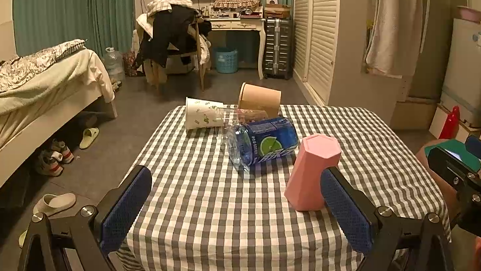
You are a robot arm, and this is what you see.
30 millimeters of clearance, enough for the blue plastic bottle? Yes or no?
no

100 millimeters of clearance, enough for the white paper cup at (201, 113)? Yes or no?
yes

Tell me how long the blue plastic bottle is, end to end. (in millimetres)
118 millimeters

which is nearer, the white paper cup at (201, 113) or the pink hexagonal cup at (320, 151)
the pink hexagonal cup

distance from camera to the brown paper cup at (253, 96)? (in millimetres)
438 millimeters

